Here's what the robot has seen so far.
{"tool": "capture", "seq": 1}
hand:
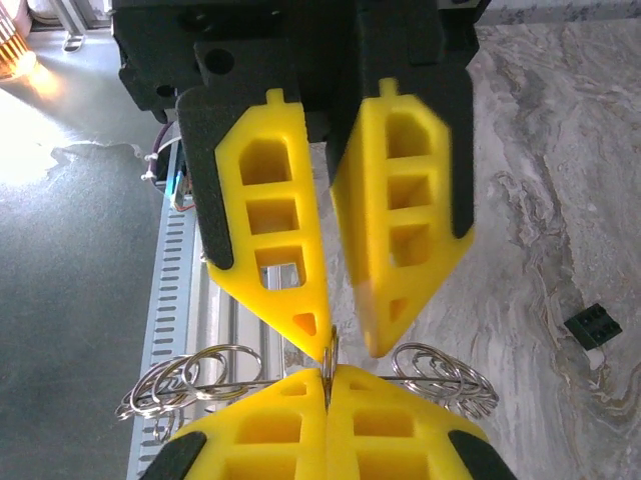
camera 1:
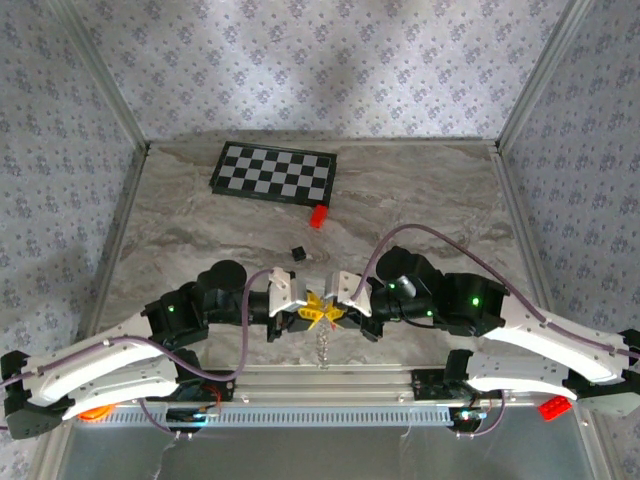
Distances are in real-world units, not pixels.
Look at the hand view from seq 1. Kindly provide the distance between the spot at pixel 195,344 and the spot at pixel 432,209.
33.1cm.

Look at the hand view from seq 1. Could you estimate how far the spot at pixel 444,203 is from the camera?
9.2cm.

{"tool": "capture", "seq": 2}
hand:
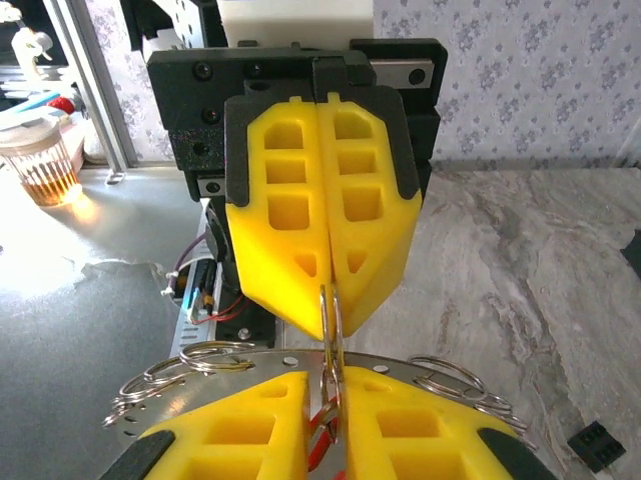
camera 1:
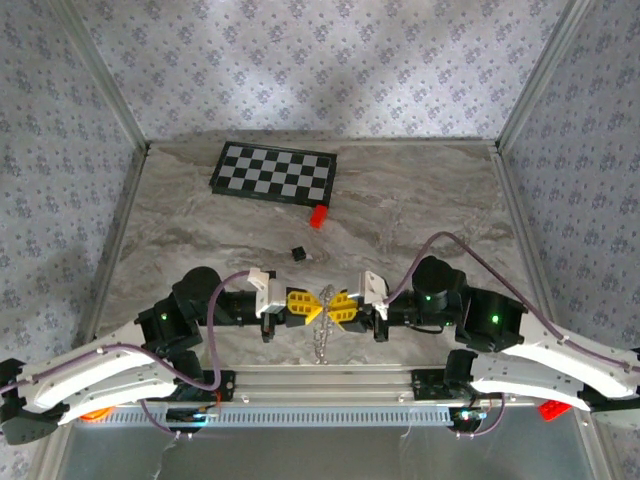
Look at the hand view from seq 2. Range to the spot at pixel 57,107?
83.1cm.

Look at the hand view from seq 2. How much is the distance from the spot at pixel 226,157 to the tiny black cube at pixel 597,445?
44.1cm.

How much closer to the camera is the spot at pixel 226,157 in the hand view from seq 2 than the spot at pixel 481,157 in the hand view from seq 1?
38.1cm.

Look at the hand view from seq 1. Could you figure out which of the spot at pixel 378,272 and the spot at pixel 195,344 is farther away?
The spot at pixel 195,344.

